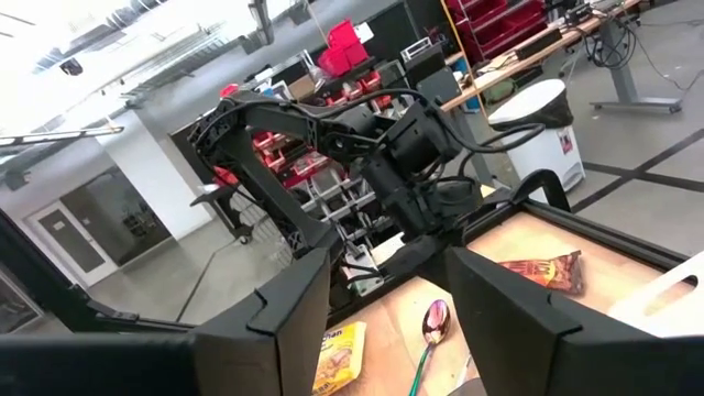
Work out how far point (273, 105) is from the camera's viewpoint. Roughly is fine. -> Close to 0.5 meters.
how far apart point (387, 79) and point (613, 191)
Roughly is fine. -> Around 1.5 meters.
What's the camera's distance to point (52, 177)? Roughly is fine. -> It's 4.6 meters away.
